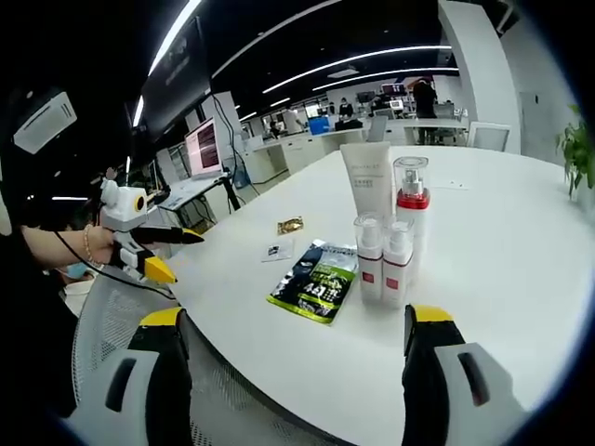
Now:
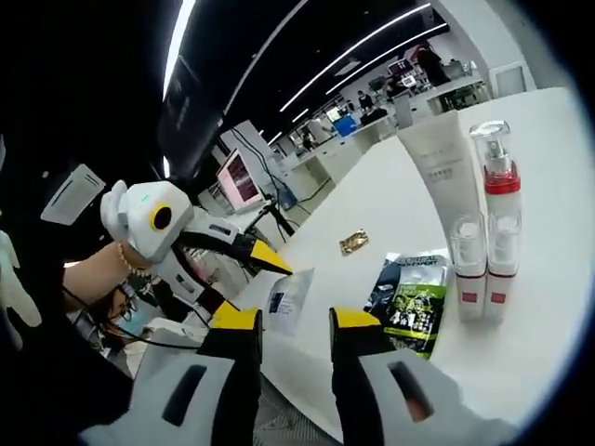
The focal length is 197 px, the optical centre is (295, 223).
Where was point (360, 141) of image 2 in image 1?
[327, 144]
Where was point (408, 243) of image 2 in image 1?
[335, 235]
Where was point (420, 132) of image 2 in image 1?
[357, 149]
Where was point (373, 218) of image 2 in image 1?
[312, 210]
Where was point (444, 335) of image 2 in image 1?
[347, 309]
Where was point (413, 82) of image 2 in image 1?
[400, 106]
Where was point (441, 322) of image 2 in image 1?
[345, 297]
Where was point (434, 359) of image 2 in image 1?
[335, 325]
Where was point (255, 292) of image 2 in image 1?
[194, 251]
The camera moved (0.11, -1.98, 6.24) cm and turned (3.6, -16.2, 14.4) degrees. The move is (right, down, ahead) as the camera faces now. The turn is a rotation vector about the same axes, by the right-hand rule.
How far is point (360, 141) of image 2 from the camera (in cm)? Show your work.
In image 1: (327, 144)
Lens distortion: too large to triangulate
Depth by eye ≈ 246.8 cm
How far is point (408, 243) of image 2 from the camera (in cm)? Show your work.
In image 1: (335, 235)
Lens distortion: too large to triangulate
Depth by eye ≈ 29.2 cm
